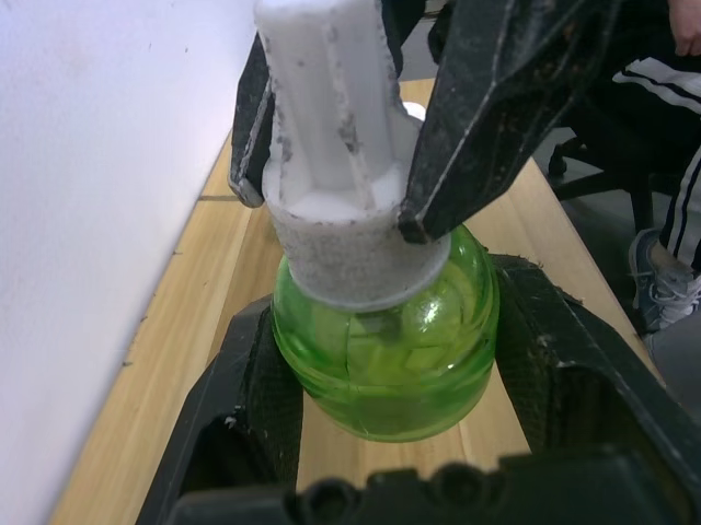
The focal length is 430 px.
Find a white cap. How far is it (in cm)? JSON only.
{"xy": [344, 131], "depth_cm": 5.4}
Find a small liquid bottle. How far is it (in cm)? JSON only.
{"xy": [386, 322], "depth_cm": 6.6}
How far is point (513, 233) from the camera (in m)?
0.33
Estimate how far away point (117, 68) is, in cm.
31.6
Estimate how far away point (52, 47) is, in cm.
25.5
